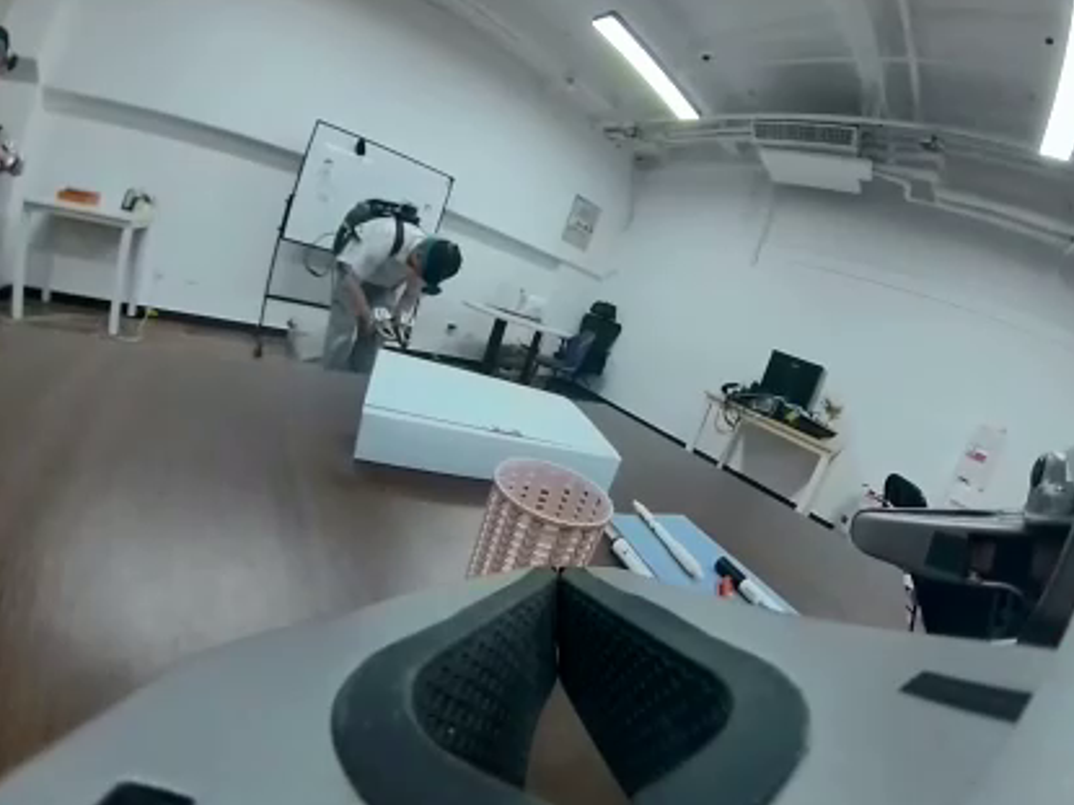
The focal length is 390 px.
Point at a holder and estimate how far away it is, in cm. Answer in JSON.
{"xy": [539, 518], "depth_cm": 22.4}
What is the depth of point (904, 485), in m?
1.727
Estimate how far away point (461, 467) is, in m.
0.425
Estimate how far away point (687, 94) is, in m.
2.568
